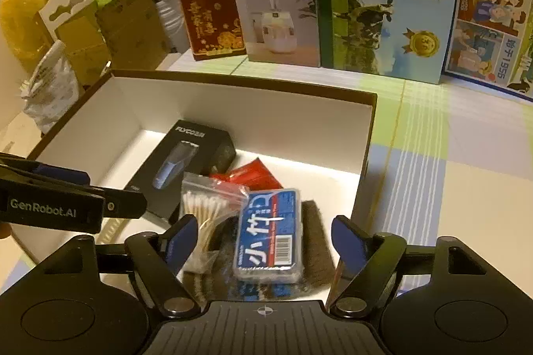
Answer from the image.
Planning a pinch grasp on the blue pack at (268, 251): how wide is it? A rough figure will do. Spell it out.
Fifty-four millimetres.
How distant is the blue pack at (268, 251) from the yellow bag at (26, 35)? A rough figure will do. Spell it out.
One thousand four hundred seventy-three millimetres.
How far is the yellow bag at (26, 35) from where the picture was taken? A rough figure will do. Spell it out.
Nine hundred fifty-one millimetres.
